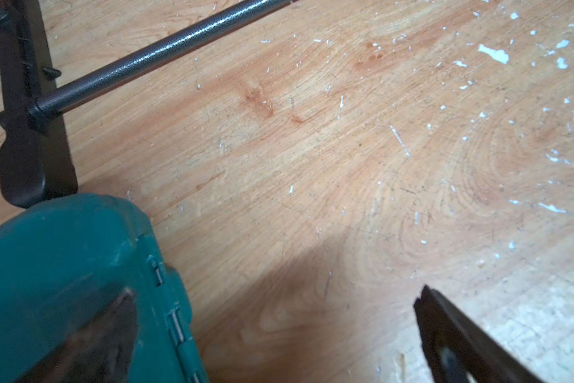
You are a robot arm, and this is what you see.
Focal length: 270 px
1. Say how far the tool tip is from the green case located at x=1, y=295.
About 10.4 cm
